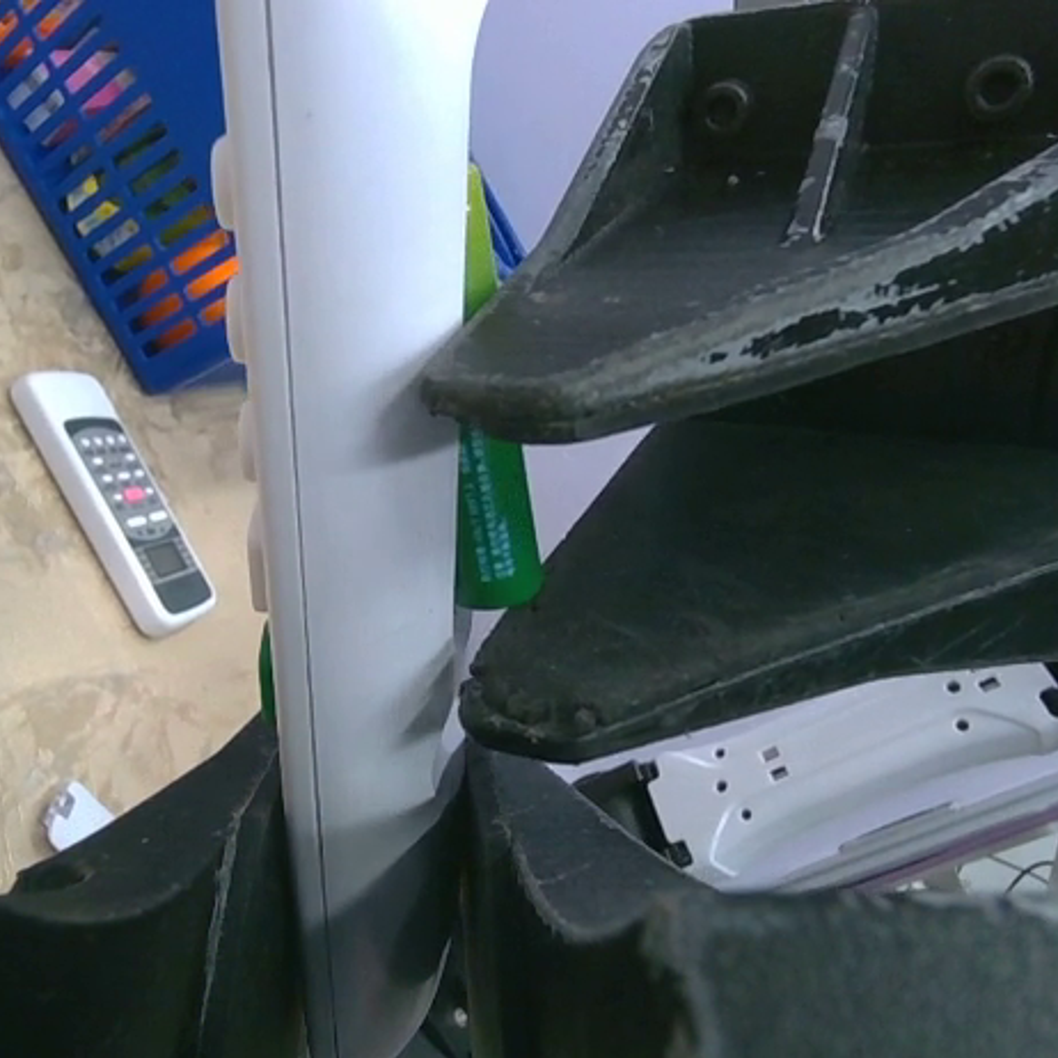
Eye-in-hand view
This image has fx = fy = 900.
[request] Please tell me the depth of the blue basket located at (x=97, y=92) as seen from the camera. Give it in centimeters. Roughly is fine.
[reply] About 47 centimeters from the camera.
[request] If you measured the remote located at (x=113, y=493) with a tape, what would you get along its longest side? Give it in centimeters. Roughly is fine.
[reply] It comes to about 13 centimeters.
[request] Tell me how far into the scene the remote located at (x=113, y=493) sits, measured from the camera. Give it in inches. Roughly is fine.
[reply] Close to 16 inches.
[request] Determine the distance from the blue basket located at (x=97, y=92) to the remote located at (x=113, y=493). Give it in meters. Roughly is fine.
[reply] The distance is about 0.22 meters.
